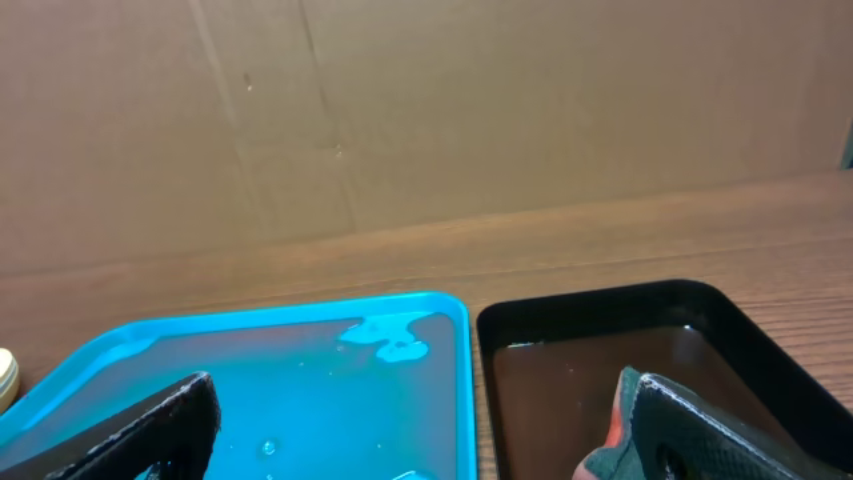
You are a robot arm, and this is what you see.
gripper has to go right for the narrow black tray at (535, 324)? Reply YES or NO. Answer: YES
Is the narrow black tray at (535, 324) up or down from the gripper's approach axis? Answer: down
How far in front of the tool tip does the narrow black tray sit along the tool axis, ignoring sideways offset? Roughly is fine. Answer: 228 millimetres
